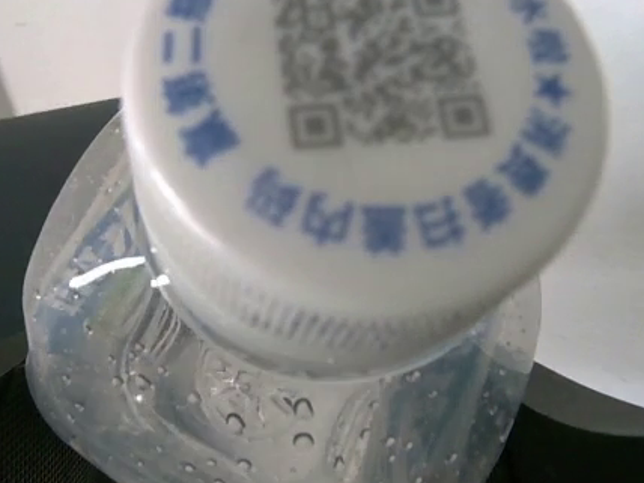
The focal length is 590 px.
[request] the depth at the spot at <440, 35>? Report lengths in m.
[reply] The camera is 0.062 m from the spot at <440, 35>.
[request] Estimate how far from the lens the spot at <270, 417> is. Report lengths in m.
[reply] The spot at <270, 417> sits about 0.085 m away.
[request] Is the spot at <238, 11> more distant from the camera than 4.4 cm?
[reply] yes
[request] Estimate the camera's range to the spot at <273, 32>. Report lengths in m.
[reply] 0.061 m, roughly.
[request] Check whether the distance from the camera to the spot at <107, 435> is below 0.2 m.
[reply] yes
